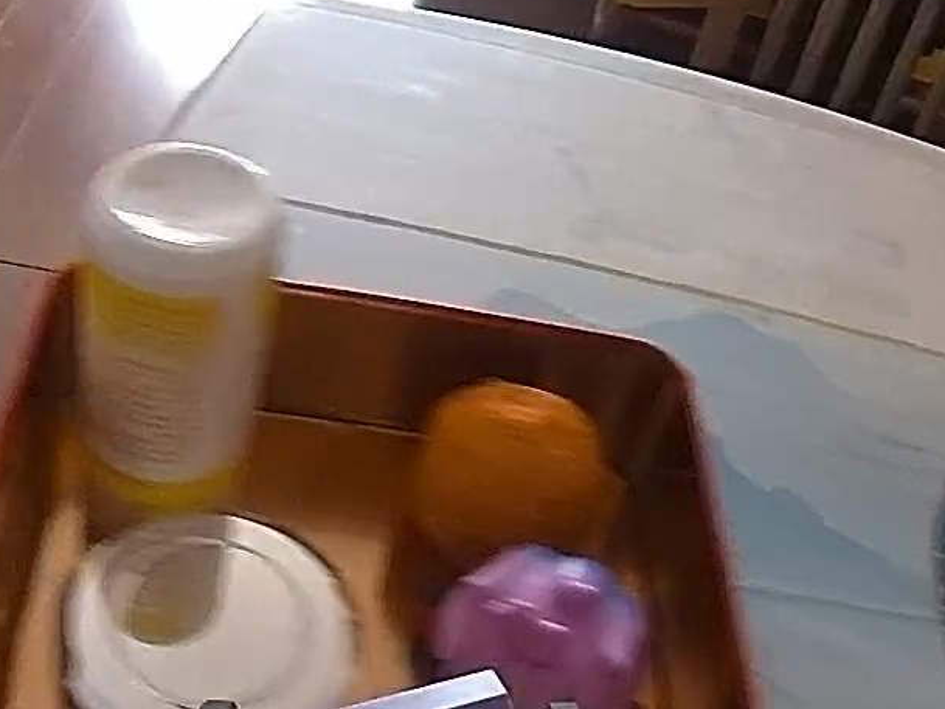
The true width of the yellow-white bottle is 0.045 m.
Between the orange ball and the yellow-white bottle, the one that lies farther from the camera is the orange ball.
